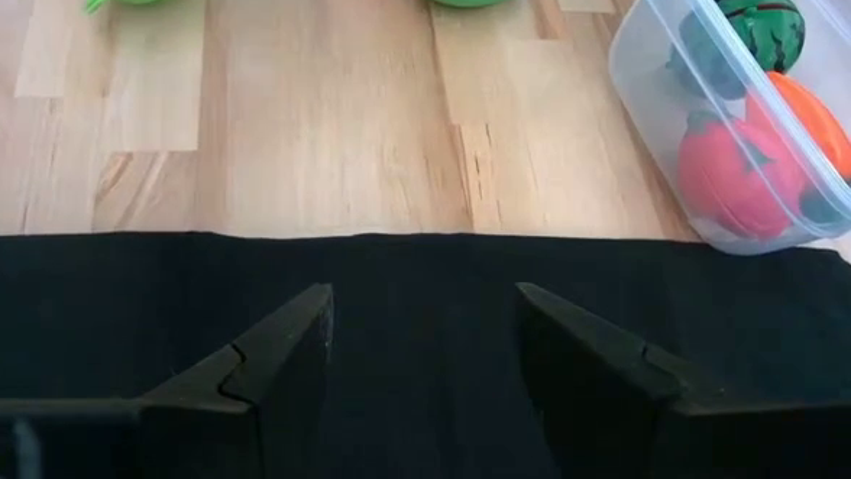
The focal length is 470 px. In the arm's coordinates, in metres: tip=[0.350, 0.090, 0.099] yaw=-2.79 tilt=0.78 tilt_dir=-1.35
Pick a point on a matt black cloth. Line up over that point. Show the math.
Matt black cloth: pixel (404, 320)
Spot straight below the gripper: (381, 360)
Offset right in the image ≈ 0.011 m
Offset up in the image ≈ 0.017 m
Image right, in the arm's axes = (cos(yaw), sin(yaw)) = (cos(-2.79), sin(-2.79)) = (-0.939, -0.344)
Image up, in the arm's axes = (-sin(yaw), cos(yaw)) = (0.344, -0.939)
Move = offset right × image right + offset up × image up = 0.011 × (-0.939, -0.344) + 0.017 × (0.344, -0.939) = (-0.004, -0.020) m
Goal = tip + move = (0.350, 0.090) + (-0.004, -0.020) = (0.346, 0.070) m
Length of the move = √((-0.004)² + (-0.020)²) = 0.02040 m
Lined up to begin with (within 0.02 m)? 0.02040 ≥ 0.02, so no
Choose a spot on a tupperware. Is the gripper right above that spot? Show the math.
Tupperware: pixel (649, 103)
Spot straight below the gripper: (381, 360)
Offset right in the image ≈ 0.153 m
Offset up in the image ≈ 0.143 m
Image right, in the arm's axes = (cos(yaw), sin(yaw)) = (cos(-2.79), sin(-2.79)) = (-0.939, -0.344)
Image up, in the arm's axes = (-sin(yaw), cos(yaw)) = (0.344, -0.939)
Move = offset right × image right + offset up × image up = 0.153 × (-0.939, -0.344) + 0.143 × (0.344, -0.939) = (-0.094, -0.187) m
Goal = tip + move = (0.350, 0.090) + (-0.094, -0.187) = (0.256, -0.097) m
Length of the move = √((-0.094)² + (-0.187)²) = 0.209 m
Lined up (within 0.02 m)? 0.209 ≥ 0.02, so no
